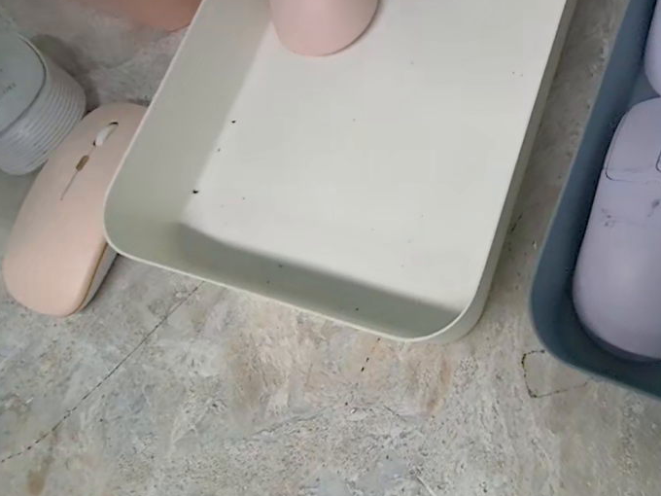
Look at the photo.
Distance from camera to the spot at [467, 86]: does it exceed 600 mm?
no
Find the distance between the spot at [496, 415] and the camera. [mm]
about 278 mm
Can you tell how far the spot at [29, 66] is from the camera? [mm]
about 418 mm
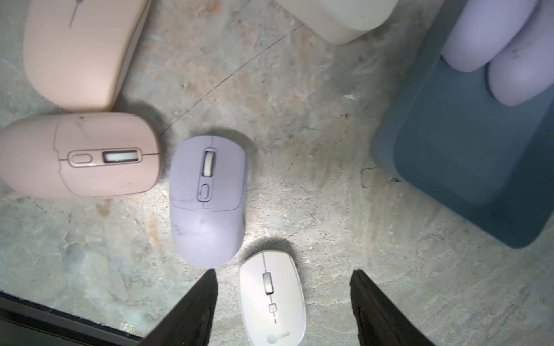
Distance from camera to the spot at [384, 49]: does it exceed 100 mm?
yes
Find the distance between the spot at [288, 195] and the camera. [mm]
about 189 mm
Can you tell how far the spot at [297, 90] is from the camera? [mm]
about 176 mm
